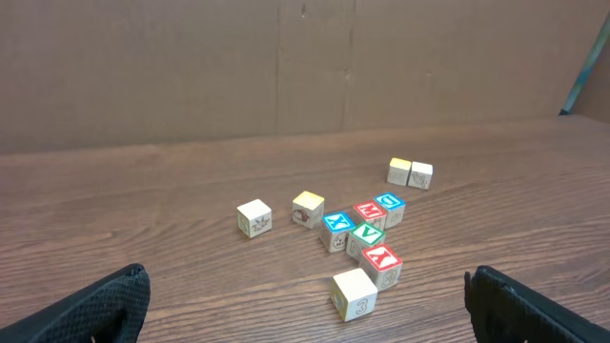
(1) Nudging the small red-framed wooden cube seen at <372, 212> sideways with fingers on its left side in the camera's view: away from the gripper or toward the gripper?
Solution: Away from the gripper.
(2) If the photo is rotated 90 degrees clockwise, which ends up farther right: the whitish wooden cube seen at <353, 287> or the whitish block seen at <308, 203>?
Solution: The whitish block.
